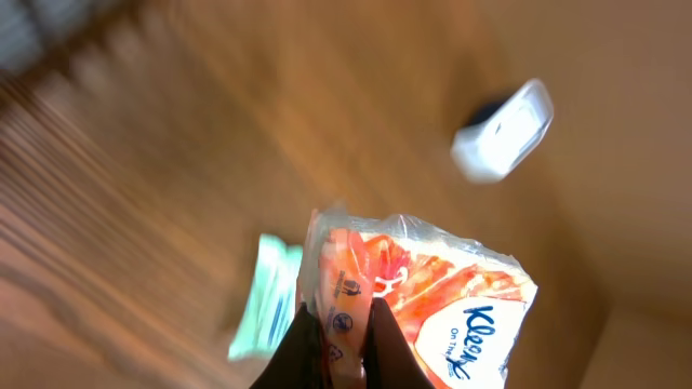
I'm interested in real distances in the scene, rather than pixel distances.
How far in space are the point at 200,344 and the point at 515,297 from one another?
35.7 cm

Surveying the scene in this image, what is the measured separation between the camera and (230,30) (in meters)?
0.35

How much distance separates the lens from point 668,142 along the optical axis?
52.1 centimetres

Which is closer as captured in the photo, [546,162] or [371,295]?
[371,295]

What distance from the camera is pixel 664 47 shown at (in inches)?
17.10

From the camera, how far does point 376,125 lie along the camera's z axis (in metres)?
0.46

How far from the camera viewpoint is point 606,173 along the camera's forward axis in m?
0.64

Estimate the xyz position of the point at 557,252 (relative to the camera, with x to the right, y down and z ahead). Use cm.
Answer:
(45.6, 12.3, 75.5)

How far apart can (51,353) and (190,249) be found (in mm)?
138

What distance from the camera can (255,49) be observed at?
0.37m

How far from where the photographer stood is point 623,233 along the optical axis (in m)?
0.73

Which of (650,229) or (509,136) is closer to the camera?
(509,136)

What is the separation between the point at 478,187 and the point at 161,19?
498 millimetres

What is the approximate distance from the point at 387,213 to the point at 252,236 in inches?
7.49

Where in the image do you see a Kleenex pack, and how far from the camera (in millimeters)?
[434, 292], 102 millimeters

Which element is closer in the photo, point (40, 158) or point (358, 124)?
point (40, 158)

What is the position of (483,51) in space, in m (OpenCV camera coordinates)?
(0.222, -0.233, 0.564)

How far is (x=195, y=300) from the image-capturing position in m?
0.36
